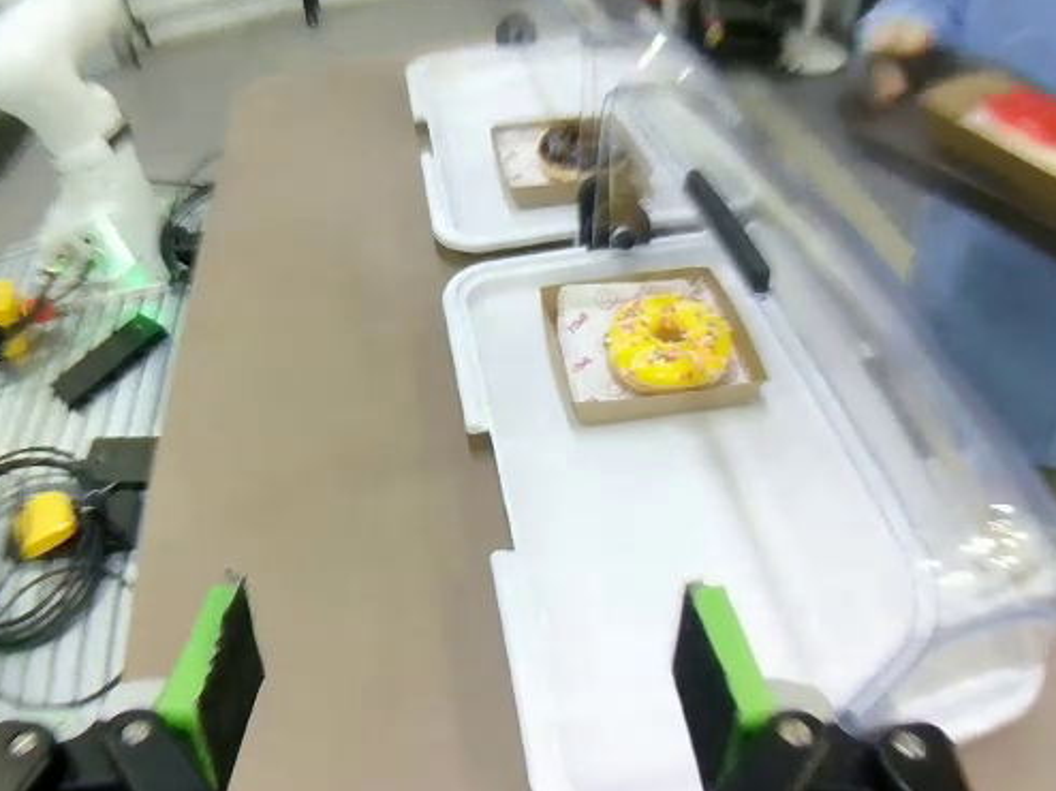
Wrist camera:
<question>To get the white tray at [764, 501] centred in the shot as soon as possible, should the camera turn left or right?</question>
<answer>Right</answer>
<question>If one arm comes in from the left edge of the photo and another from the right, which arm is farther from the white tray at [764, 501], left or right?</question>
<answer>Left</answer>
